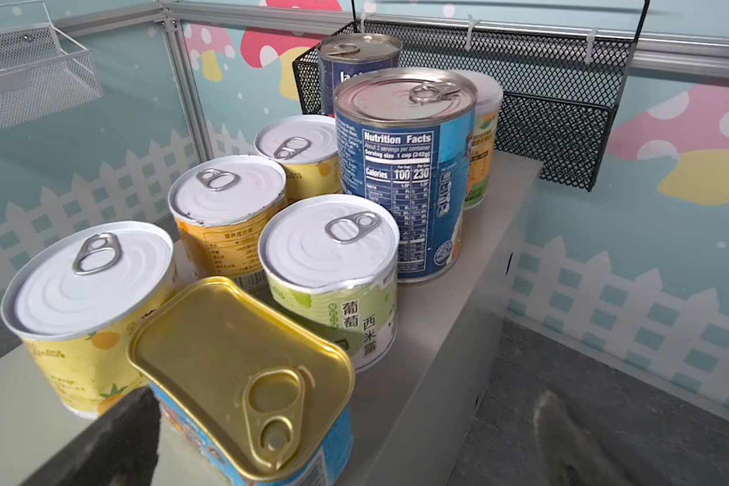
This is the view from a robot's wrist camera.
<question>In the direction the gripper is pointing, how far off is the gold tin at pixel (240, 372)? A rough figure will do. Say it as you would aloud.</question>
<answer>Five centimetres.</answer>
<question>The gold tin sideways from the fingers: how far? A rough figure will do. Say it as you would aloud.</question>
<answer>Left four centimetres.</answer>
